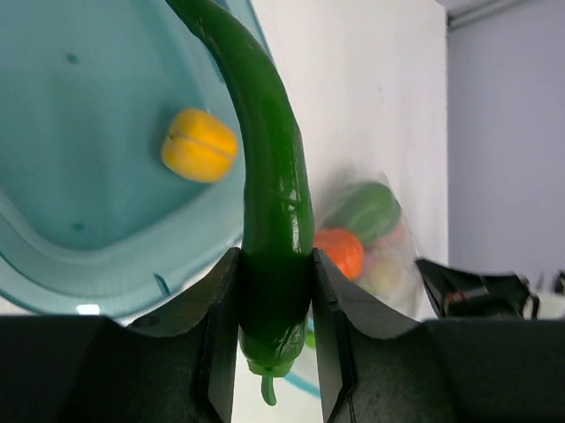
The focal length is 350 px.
<question>Could you check if the bag at (375, 233) is closer to the camera than 0.3m? (yes/no)</question>
<answer>No</answer>
<question>What's nearer the camera in this picture, the long green pepper at (274, 176) or the teal tub at (80, 221)? Reply in plain English.</question>
<answer>Between the teal tub at (80, 221) and the long green pepper at (274, 176), the nearer to the camera turns out to be the long green pepper.</answer>
<question>Is the point at (202, 61) or the point at (297, 166) the nearer one? Reply in plain English.</question>
<answer>Between the point at (202, 61) and the point at (297, 166), the one closer to the camera is the point at (297, 166).</answer>
